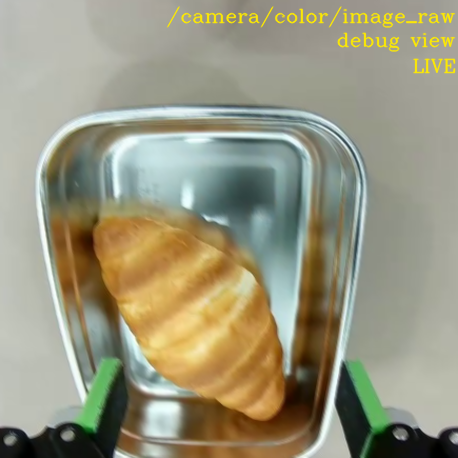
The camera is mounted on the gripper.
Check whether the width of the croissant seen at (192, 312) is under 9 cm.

yes

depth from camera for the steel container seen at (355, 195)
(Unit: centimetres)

13.5 cm

